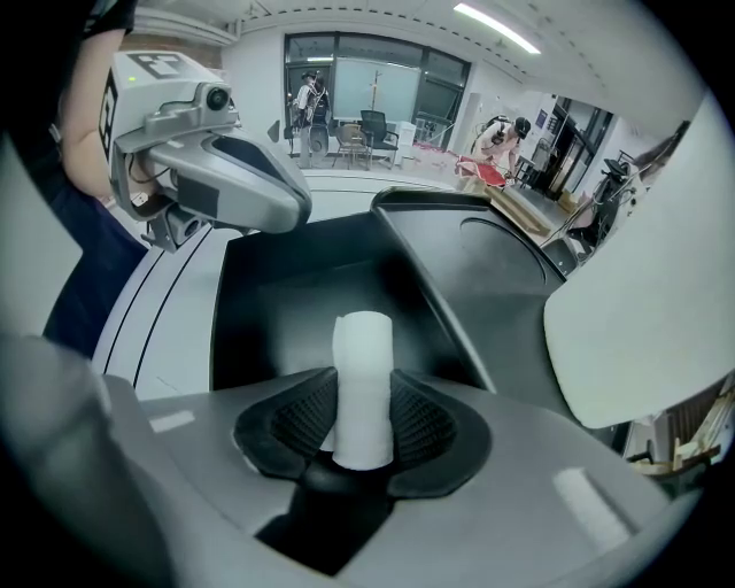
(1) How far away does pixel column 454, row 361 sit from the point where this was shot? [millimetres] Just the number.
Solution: 70
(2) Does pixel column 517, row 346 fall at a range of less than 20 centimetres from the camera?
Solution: yes
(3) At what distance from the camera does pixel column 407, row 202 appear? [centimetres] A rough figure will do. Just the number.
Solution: 13
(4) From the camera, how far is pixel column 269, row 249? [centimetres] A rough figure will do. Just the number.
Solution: 12
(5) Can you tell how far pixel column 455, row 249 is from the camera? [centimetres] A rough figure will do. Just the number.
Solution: 10
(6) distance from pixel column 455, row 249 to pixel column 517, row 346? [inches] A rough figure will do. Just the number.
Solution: 3
